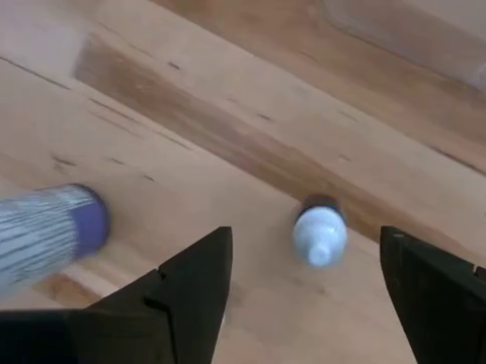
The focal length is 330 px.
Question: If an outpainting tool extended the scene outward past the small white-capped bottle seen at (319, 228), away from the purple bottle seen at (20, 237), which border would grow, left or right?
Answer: right

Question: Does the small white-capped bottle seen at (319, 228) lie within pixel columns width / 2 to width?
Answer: yes

